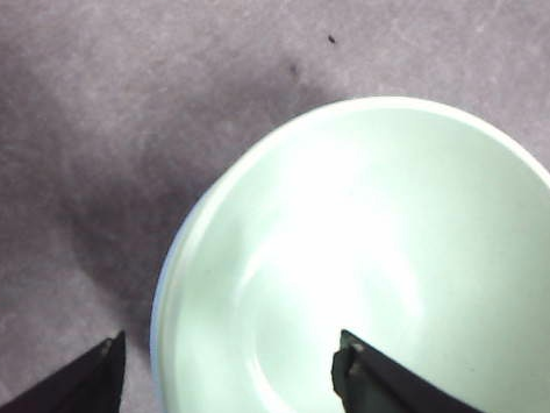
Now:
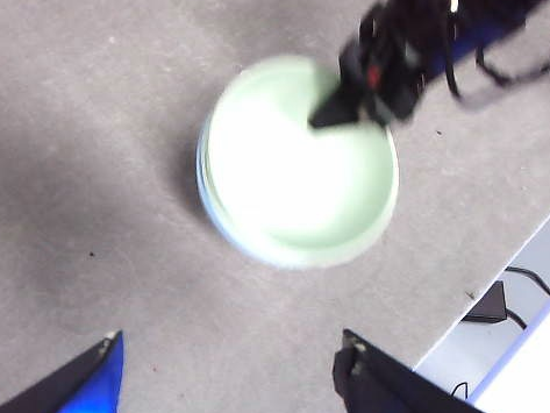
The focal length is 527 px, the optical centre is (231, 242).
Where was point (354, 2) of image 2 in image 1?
out of view
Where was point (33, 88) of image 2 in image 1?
out of view
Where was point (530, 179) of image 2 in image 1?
out of view
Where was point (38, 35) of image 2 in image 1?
out of view
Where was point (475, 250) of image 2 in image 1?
out of view
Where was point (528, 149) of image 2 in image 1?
out of view
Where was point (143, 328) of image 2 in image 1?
out of view
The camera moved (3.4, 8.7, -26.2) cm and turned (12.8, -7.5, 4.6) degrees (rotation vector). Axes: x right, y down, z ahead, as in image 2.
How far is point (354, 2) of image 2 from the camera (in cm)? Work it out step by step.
Match in image 1: out of view, so can't triangulate
Depth ~ 56.9 cm
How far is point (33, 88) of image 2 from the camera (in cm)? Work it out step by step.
Match in image 1: out of view, so can't triangulate
Depth ~ 49.6 cm
